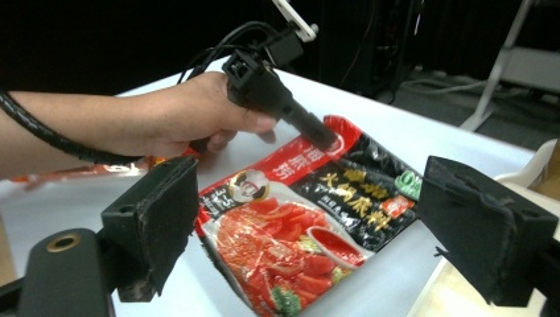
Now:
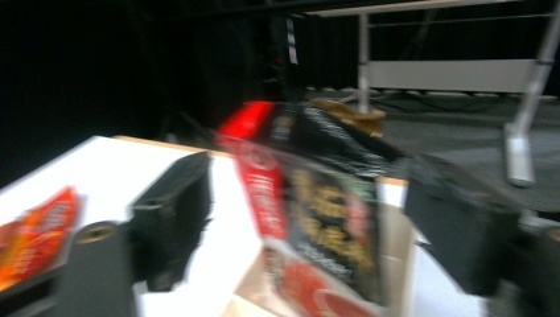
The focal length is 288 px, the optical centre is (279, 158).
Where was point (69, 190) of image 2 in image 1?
hidden
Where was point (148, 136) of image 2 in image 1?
hidden
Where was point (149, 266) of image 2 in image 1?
on the gripper
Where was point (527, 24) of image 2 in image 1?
out of view
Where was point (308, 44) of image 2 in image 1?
[436, 14]
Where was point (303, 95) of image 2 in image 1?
[410, 74]
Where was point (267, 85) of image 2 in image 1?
[378, 52]
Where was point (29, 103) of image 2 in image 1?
[161, 18]
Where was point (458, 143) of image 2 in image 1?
out of view
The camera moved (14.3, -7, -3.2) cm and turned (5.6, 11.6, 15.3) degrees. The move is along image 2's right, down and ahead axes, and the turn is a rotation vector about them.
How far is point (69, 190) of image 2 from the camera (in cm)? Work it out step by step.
Match in image 1: hidden, so can't triangulate
Depth ≈ 48.5 cm
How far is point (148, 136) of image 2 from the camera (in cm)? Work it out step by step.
Match in image 1: hidden, so can't triangulate
Depth ≈ 167.4 cm
